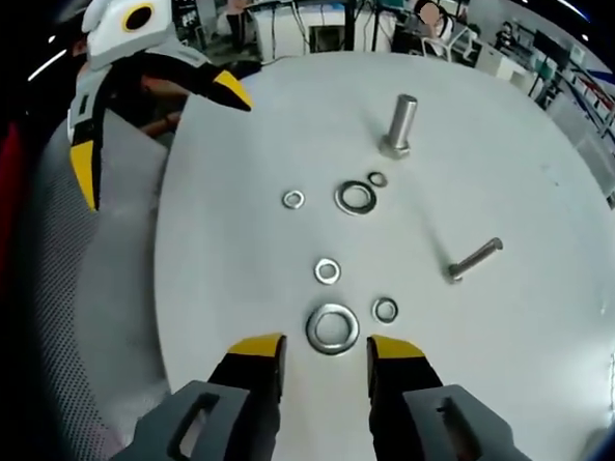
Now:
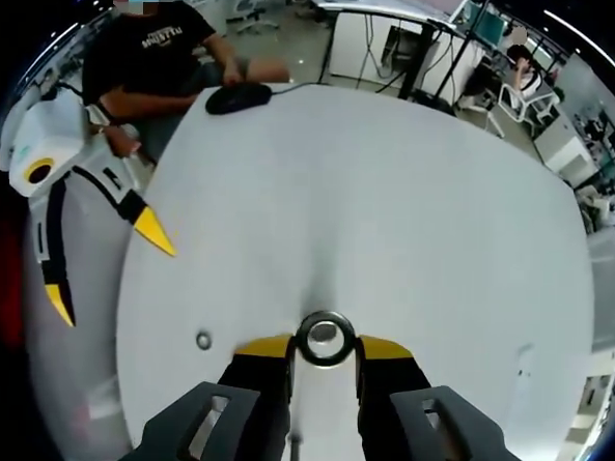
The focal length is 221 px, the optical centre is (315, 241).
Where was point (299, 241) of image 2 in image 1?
[345, 111]
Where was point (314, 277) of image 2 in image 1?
[372, 124]
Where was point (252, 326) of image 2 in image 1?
[346, 164]
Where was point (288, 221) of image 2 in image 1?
[329, 104]
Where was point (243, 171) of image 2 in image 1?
[271, 95]
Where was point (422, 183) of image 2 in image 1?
[403, 80]
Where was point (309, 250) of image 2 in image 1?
[357, 113]
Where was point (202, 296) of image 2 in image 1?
[280, 163]
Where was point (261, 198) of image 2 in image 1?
[298, 100]
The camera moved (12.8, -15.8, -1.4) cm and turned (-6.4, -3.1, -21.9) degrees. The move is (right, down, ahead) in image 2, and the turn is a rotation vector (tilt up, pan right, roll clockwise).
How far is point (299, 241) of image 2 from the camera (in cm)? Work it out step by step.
In image 1: (345, 111)
Lens distortion: too large to triangulate
Estimated depth ≈ 22.8 cm
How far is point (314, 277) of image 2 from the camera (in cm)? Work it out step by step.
In image 1: (372, 124)
Lens distortion: too large to triangulate
Estimated depth ≈ 21.7 cm
